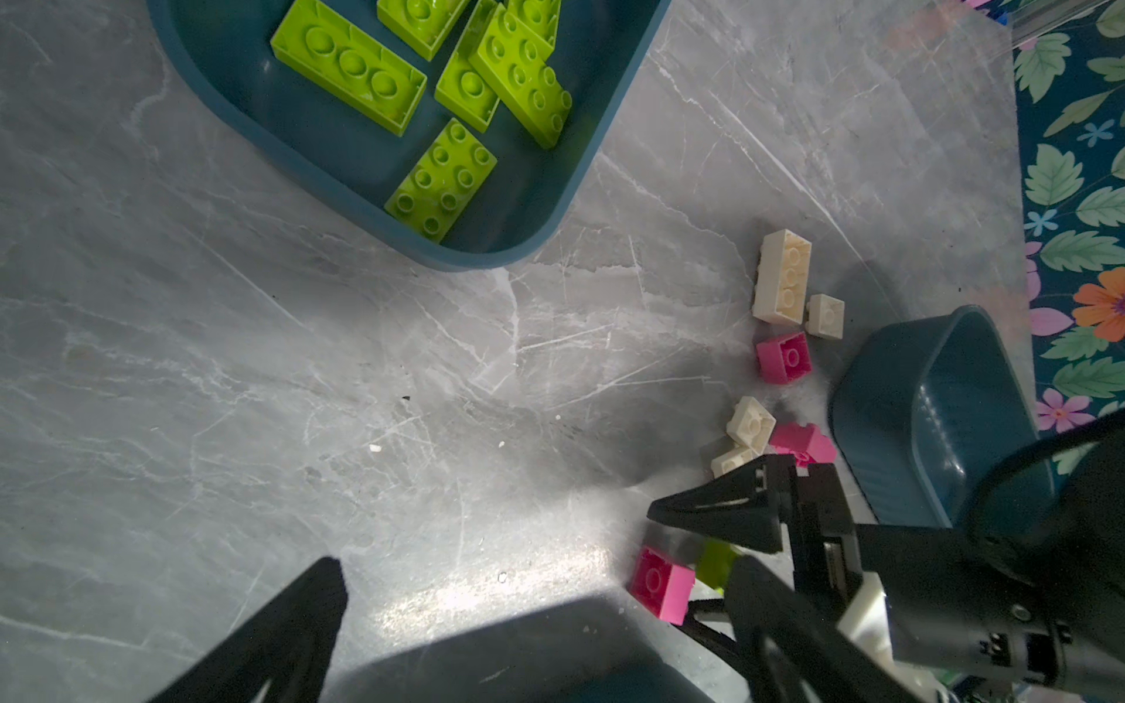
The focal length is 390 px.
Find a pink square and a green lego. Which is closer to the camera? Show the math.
Pink square: pixel (662, 584), depth ≈ 24.7 cm
Green lego: pixel (318, 42), depth ≈ 19.2 cm
Depths: 19.2 < 24.7
Closer to the camera: green lego
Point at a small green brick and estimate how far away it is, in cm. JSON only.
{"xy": [505, 60], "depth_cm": 21.1}
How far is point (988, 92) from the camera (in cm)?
49.3
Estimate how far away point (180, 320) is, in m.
0.179
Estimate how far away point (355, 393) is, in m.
0.205
